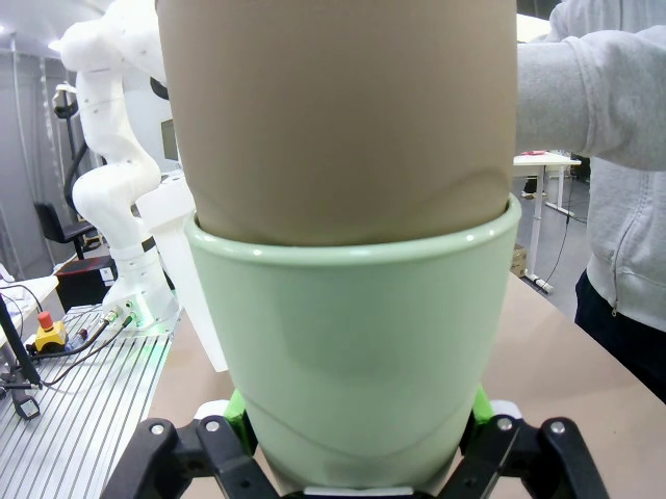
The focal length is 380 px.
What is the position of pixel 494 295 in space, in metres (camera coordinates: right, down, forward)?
(0.033, 0.007, 0.072)

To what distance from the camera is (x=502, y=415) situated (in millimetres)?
94

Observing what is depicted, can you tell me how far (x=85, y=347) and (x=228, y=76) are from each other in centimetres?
94.3

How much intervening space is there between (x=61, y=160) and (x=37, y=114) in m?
0.671

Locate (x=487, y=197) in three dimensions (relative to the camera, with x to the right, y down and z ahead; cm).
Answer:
(2.8, -1.2, 6.4)

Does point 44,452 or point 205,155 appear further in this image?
point 44,452

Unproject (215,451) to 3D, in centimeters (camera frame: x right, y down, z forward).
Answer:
(-3.0, 4.8, 8.3)

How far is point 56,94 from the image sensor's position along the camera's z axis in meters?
1.827

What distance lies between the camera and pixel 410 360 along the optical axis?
0.068 m

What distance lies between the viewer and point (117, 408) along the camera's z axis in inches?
23.46

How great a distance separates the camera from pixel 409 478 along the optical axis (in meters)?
0.088

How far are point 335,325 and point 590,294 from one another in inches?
27.80

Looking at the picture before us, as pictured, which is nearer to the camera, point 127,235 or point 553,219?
point 127,235

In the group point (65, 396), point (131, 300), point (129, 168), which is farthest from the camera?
point (131, 300)

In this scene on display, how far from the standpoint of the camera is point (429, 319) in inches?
2.55

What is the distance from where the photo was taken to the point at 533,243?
2.385 metres

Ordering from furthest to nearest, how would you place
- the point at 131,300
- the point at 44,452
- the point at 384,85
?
1. the point at 131,300
2. the point at 44,452
3. the point at 384,85

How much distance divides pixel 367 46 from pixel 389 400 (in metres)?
0.065

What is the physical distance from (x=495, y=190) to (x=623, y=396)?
451 millimetres

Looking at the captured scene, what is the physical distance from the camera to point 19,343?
471mm

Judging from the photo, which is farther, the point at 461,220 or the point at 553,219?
the point at 553,219

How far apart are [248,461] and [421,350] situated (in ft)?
0.163

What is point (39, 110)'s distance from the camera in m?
3.184
